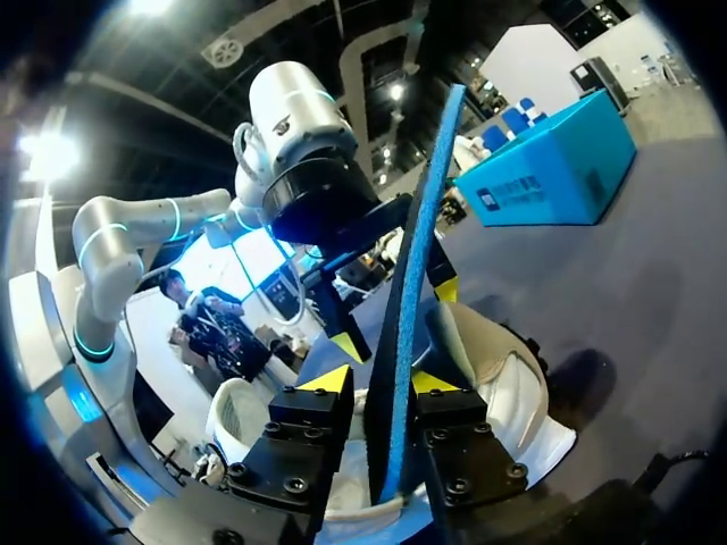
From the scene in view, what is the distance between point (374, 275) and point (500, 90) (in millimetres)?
5617

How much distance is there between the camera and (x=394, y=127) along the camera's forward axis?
21.628 ft

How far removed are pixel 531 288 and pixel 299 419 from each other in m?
0.279

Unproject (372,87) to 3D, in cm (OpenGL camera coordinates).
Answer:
(-20.1, 523.6, -500.8)

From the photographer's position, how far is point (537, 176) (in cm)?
27.5

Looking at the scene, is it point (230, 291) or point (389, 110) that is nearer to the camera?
point (230, 291)

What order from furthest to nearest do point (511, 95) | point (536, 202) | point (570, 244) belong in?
point (511, 95) → point (536, 202) → point (570, 244)

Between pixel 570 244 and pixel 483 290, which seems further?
pixel 483 290

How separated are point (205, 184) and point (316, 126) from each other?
6.294 meters

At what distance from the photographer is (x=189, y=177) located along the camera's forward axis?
3.745 meters

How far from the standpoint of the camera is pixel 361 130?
245.72 inches

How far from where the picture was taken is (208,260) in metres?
1.533

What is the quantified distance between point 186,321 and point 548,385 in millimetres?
1805

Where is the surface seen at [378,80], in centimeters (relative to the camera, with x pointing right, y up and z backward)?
(-1.5, 538.3, -480.7)

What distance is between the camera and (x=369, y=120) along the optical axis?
20.636 ft

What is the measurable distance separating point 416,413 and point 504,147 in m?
0.722

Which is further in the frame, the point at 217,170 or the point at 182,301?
the point at 217,170

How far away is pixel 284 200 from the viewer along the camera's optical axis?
0.452ft

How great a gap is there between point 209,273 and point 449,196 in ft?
14.844

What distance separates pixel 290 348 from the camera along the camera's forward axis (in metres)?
3.620

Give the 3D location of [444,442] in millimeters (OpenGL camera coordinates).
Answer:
(20, -51, -60)

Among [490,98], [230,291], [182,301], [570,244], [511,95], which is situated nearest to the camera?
[570,244]

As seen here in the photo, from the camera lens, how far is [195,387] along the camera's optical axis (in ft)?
6.680
